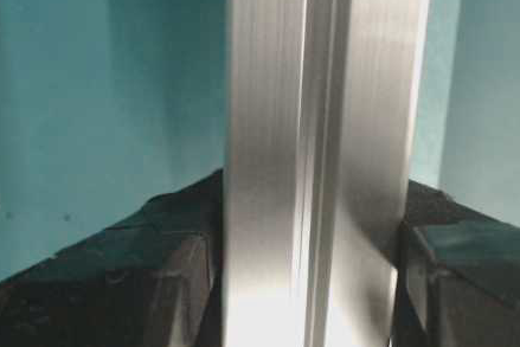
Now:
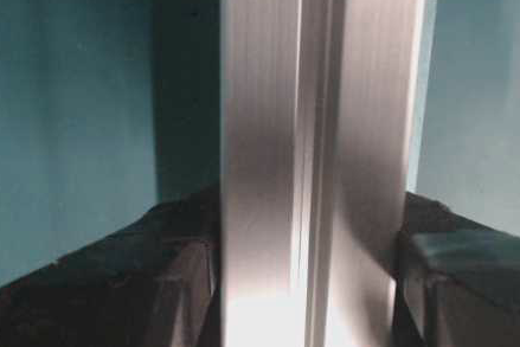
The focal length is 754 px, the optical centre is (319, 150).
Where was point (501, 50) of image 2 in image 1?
out of view
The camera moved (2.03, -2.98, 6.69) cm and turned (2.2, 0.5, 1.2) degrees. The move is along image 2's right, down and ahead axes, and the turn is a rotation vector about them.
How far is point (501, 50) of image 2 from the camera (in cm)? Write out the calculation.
Same point in image 1: out of view, so can't triangulate
Depth ≈ 17.7 cm
